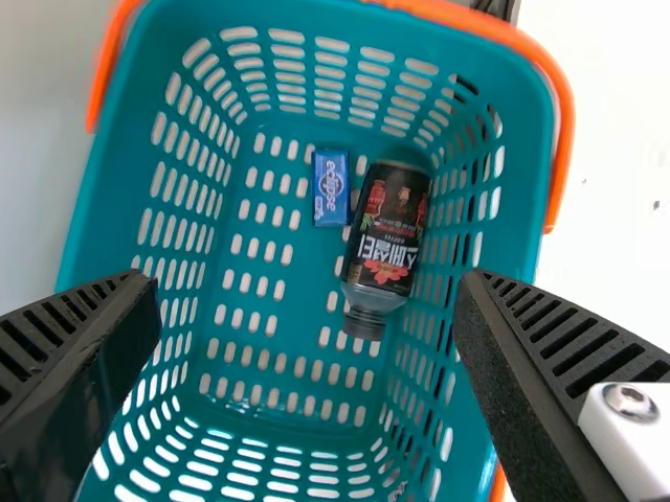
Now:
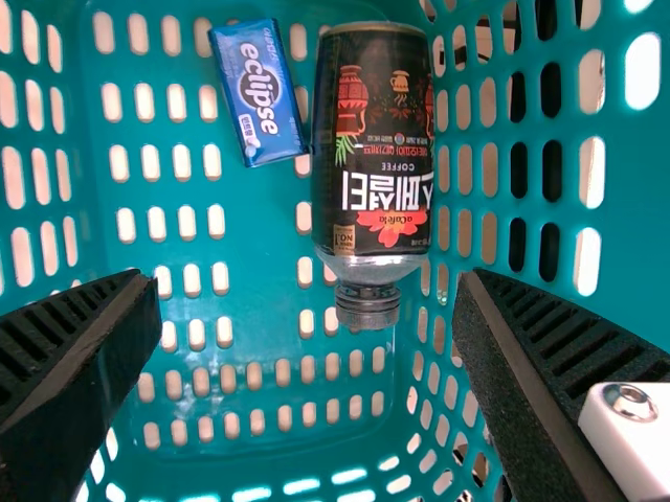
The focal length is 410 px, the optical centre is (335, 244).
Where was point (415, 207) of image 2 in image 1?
[400, 265]
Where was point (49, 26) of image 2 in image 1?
[237, 136]
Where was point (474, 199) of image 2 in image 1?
[434, 265]
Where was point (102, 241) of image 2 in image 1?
[221, 249]
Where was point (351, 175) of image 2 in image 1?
[366, 237]
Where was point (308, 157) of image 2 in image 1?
[349, 229]
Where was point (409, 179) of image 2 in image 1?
[400, 247]
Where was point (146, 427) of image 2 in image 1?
[203, 375]
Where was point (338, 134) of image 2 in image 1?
[364, 214]
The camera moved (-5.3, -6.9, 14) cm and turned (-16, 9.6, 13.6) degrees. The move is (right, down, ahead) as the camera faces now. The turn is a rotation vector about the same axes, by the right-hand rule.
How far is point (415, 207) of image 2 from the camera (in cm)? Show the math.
Match in image 1: (400, 265)
Lens distortion: small
Corrected for the turn = (400, 265) rotated by (16, -9.6, -13.6) degrees = (321, 142)
Parallax in x = 321 - 415 = -94 px
Pixels from centre = 321 - 335 = -14 px
Depth = (focal length * move right - pixels from centre * move ahead) / parallax = (410 * (-5.3) - (-14) * 14) / (-94) = (-2173 - (-196)) / (-94) = -1977 / (-94) = 21.0 cm
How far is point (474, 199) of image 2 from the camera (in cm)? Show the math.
Match in image 1: (434, 265)
Lens distortion: small
Corrected for the turn = (434, 265) rotated by (16, -9.6, -13.6) degrees = (354, 134)
Parallax in x = 354 - 474 = -120 px
Pixels from centre = 354 - 335 = 19 px
Depth = (focal length * move right - pixels from centre * move ahead) / parallax = (410 * (-5.3) - 19 * 14) / (-120) = (-2173 - 266) / (-120) = -2439 / (-120) = 20.3 cm
